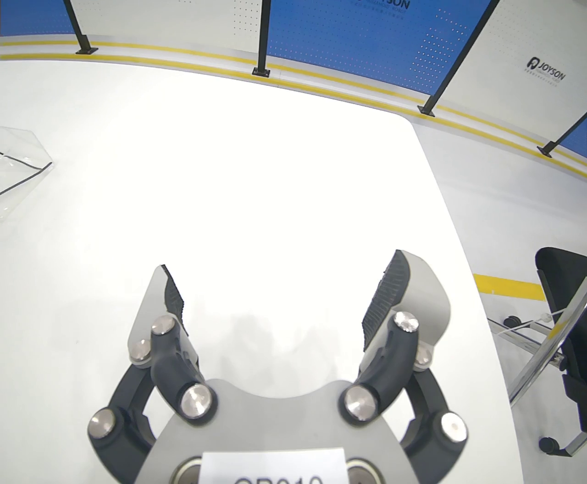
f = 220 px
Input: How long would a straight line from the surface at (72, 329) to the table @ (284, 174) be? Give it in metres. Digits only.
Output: 0.246
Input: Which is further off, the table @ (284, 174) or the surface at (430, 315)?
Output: table @ (284, 174)
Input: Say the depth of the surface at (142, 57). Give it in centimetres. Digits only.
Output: 150.6
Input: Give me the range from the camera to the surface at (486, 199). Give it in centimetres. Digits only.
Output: 142.0
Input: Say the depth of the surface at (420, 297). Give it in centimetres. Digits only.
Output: 7.3
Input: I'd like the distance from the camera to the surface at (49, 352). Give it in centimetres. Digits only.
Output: 15.2
